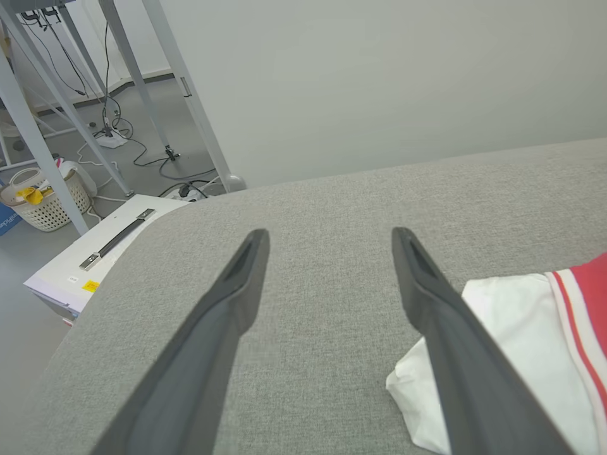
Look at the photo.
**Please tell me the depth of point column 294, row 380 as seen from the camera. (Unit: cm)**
18.8 cm.

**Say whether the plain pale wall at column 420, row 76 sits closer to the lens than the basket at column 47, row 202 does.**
Yes.

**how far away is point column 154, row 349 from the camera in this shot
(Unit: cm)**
23.2 cm.

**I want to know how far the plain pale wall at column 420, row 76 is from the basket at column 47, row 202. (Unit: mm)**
1112 mm.

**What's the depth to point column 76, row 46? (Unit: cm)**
174.4 cm.

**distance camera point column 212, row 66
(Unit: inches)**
19.3 in.

